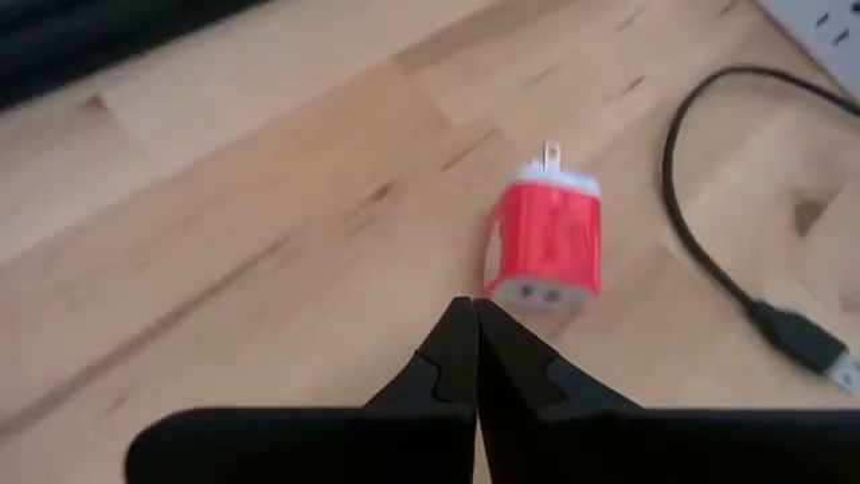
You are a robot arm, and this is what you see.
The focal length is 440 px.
<question>From the camera's view, to sweep the white power strip away from the gripper, do you sweep to the right?</question>
<answer>yes</answer>
<question>If this image had been mistakenly mirrored left-to-right, on which side of the small red charger block near x=542, y=269 would the white power strip appear, right or left?</question>
<answer>left</answer>
